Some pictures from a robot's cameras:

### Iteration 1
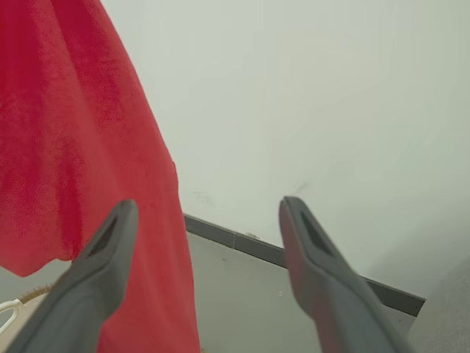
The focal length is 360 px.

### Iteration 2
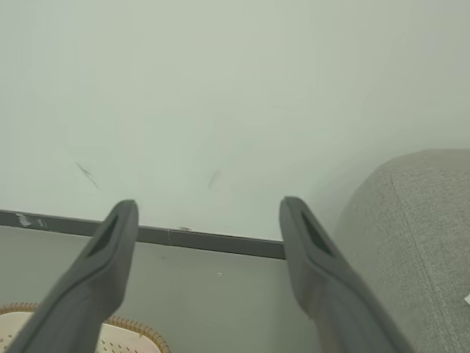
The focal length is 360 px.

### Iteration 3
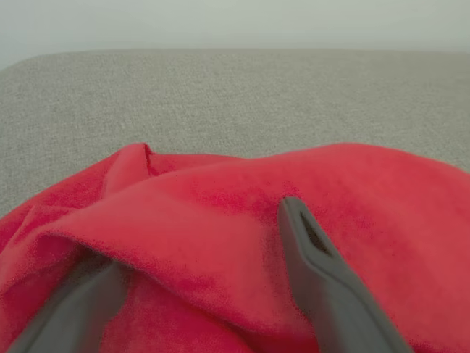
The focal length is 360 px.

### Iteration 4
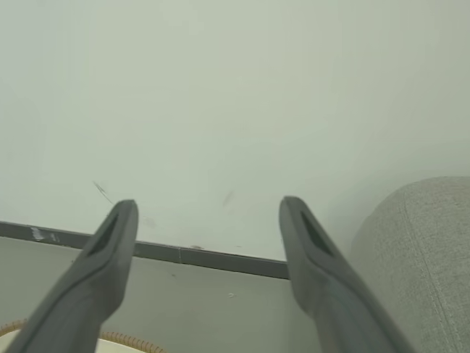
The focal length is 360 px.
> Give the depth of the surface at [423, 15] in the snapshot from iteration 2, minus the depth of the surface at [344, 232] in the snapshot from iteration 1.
-14.0 centimeters
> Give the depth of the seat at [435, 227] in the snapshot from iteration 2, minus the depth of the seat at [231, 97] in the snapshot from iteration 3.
7.7 centimeters
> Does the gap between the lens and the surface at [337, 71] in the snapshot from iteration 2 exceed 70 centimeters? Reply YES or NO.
NO
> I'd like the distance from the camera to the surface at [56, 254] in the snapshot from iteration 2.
72.7 centimeters
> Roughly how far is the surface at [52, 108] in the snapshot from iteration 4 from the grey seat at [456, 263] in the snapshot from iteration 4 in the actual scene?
61.1 centimeters
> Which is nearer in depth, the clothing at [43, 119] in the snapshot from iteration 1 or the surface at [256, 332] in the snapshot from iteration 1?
the clothing at [43, 119] in the snapshot from iteration 1
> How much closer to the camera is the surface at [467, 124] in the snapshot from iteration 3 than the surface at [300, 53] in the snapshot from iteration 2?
23.6 centimeters
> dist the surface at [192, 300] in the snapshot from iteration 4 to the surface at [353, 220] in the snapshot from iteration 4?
32.7 centimeters
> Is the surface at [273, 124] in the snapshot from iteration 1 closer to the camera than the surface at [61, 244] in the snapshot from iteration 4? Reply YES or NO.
YES
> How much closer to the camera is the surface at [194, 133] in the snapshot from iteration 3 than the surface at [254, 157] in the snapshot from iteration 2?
38.9 centimeters
